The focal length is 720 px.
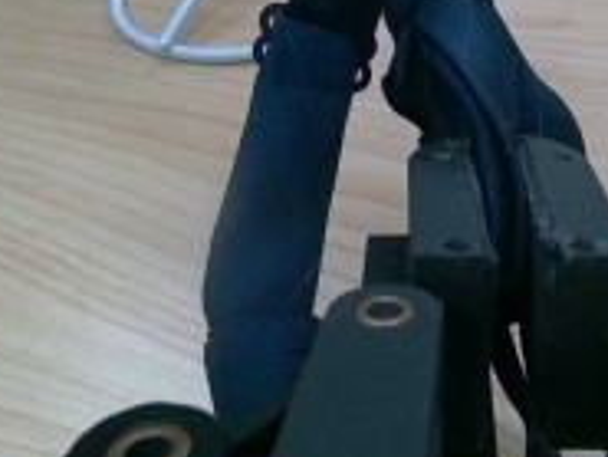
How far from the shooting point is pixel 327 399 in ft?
0.204

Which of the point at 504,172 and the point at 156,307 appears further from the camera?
the point at 156,307

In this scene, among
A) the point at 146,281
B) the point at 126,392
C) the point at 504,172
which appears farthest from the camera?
the point at 146,281

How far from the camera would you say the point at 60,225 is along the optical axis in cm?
24.4

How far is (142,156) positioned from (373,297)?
0.643ft

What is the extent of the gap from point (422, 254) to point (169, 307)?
0.479ft

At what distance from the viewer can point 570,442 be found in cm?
8.0

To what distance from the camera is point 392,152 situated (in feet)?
0.771

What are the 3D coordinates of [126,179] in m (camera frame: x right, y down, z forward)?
(-0.058, -0.017, 0.252)

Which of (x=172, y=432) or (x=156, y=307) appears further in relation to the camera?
(x=156, y=307)

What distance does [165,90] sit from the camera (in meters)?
0.282

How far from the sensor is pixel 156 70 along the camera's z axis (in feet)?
0.956

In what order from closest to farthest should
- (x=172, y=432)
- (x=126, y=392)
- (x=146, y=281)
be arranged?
(x=172, y=432) < (x=126, y=392) < (x=146, y=281)

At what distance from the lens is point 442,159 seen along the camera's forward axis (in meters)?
0.094

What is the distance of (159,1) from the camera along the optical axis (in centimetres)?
32.8

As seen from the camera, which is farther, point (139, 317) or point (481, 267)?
point (139, 317)

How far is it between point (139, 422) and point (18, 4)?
330mm

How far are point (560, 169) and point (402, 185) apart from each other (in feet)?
0.442

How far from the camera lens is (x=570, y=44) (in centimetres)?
25.4

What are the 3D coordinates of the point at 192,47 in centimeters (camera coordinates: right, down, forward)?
(-4.3, -7.1, 28.8)

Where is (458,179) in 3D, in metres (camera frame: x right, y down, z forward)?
(0.020, -0.006, 0.089)

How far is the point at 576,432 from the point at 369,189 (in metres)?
0.151

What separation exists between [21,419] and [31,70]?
16.1cm
